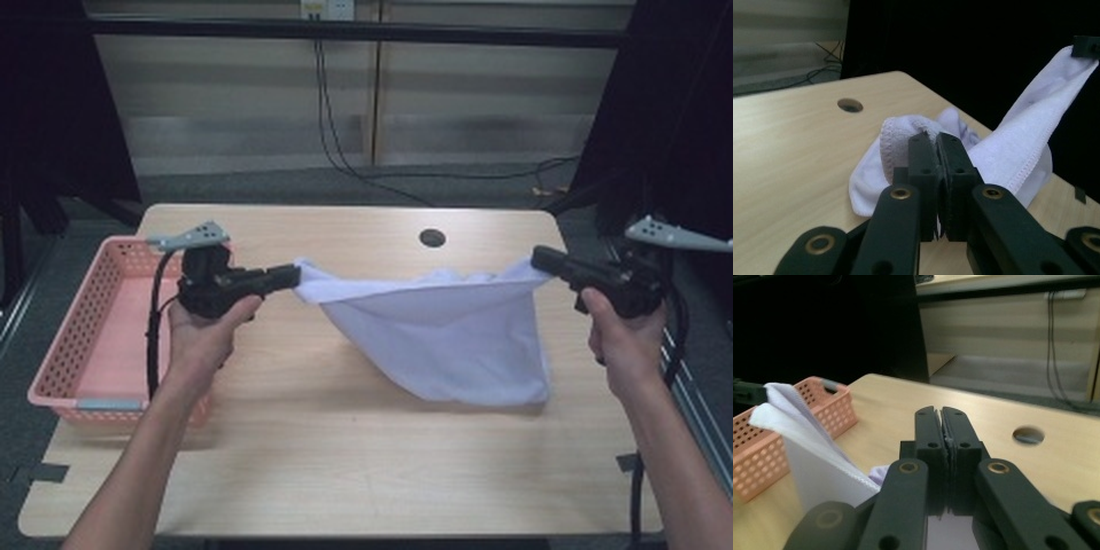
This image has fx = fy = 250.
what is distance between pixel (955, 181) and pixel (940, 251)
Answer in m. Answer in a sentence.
As the crow flies, pixel (955, 181) to pixel (940, 251) is 0.259 metres.
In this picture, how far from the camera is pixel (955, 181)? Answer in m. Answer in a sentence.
Pixel (955, 181) is at a depth of 0.075 metres.
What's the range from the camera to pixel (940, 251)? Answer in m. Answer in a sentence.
Along the camera's viewing axis, pixel (940, 251) is 0.301 metres out.
